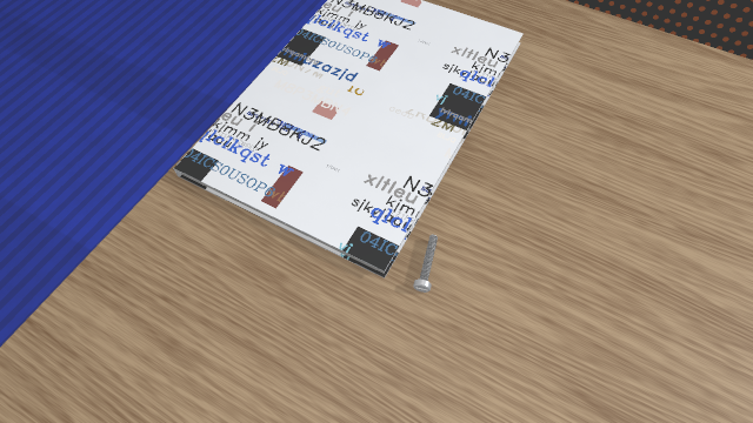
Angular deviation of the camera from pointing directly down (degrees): 31 degrees
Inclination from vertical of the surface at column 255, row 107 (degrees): 90 degrees
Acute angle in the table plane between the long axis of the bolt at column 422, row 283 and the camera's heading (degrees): 16 degrees
